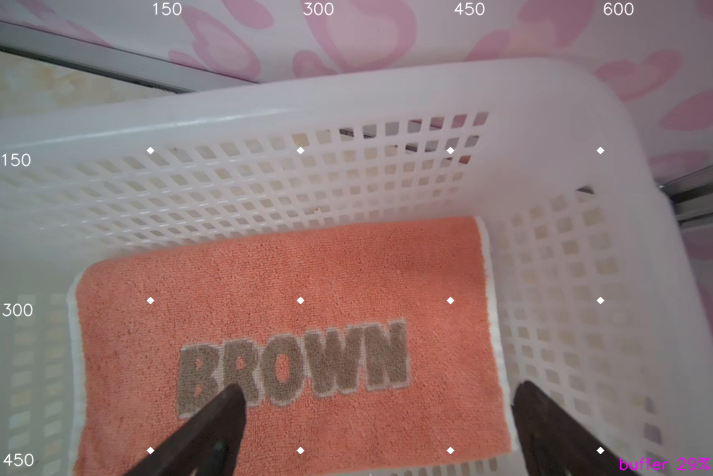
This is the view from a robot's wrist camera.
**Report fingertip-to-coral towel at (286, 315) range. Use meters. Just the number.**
0.101

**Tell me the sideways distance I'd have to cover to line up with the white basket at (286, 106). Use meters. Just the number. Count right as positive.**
-0.035

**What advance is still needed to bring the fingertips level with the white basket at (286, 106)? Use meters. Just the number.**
0.060

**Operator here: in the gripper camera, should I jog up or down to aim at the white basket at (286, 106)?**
up

